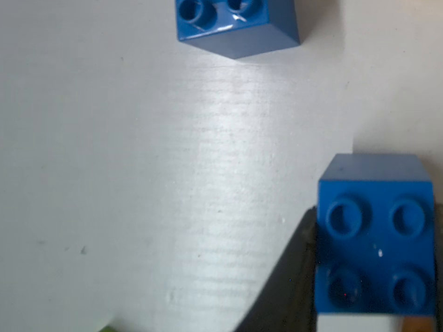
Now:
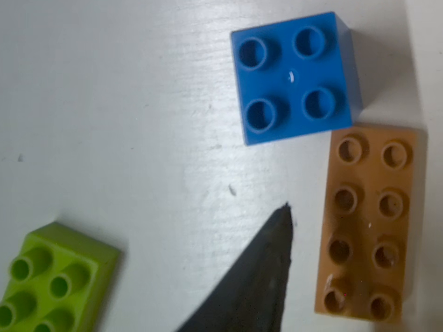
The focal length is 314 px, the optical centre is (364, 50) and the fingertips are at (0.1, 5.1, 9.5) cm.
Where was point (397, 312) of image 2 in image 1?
out of view
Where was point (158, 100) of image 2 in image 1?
[233, 207]
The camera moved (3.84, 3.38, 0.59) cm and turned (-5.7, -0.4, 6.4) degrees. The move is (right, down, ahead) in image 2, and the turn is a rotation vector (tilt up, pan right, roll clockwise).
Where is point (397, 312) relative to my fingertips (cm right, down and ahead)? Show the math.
In image 1: out of view, so can't triangulate
Depth ~ 10.8 cm
Right of the camera ~ 1.2 cm
Down from the camera ~ 8.4 cm
From the fingertips = (right, down, depth) - fingertips = (1.2, 8.4, 10.8) - (0.1, 5.1, 9.5) = (1.1, 3.3, 1.3) cm
Between the fingers? no
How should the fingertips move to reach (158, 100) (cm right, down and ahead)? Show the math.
In image 1: (233, 207)
Lens distortion: small
With the camera's turn undone = (233, 207) rotated by (5.7, 0.4, -6.4) degrees = (257, 182)
Disparity in x = 257 - 158 = 99 px
Pixels from centre = 257 - 364 = -107 px
Depth = (focal length * move right - pixels from centre * move ahead) / disparity = (314 * 3.84 - (-107) * 0.59) / 99 = (1205.76 - (-63.13)) / 99 = 1268.89 / 99 = 12.8 cm
Right of the camera = (x - centre x) * depth / focal length = (158 - 364) * 12.8 / 314 = -8.4 cm
Down from the camera = (y - centre y) * depth / focal length = (100 - 50) * 12.8 / 314 = 2.0 cm
From the fingertips = (right, down, depth) - fingertips = (-8.4, 2.0, 12.8) - (0.1, 5.1, 9.5) = (-8.5, -3.1, 3.3) cm
Between the fingers? no
